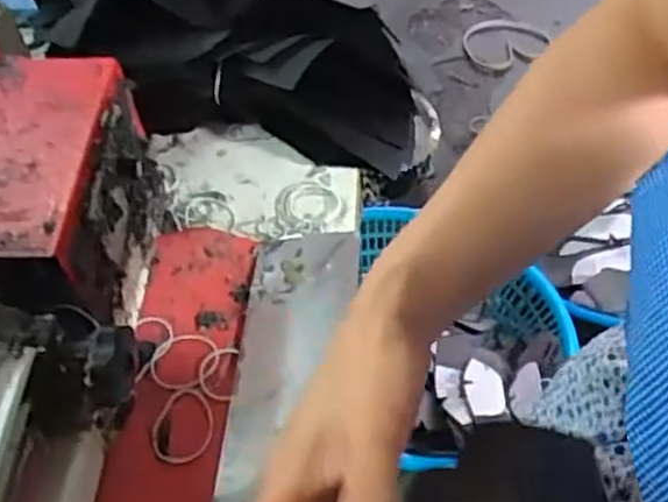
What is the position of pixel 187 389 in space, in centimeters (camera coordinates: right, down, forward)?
(-10.9, 10.4, 59.4)

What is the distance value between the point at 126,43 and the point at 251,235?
0.642 ft

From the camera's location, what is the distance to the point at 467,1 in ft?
6.421

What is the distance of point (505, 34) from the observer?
1889mm

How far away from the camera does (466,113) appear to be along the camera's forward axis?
1762 millimetres

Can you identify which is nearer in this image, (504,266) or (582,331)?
(504,266)

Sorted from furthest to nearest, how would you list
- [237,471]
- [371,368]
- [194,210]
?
[194,210]
[237,471]
[371,368]

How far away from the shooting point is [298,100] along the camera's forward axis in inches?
27.30

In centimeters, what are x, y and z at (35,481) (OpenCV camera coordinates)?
(-17.0, 13.2, 46.1)

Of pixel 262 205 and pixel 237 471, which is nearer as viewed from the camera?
pixel 237 471

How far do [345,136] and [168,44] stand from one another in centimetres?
17.5

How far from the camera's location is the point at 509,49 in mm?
1851

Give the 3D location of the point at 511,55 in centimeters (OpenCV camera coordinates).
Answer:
(43.0, -47.4, 184.2)

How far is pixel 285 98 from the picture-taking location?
2.284 feet

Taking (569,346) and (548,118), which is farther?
(569,346)

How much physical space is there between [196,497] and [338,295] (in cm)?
18.3

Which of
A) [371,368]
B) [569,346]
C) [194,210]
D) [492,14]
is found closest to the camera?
[371,368]

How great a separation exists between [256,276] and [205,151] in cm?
15.7

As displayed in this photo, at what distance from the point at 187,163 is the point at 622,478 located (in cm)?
48.6

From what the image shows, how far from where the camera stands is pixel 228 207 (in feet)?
2.298

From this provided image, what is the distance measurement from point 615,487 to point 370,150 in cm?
40.6

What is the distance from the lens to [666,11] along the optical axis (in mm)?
363

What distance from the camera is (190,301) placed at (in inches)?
24.87
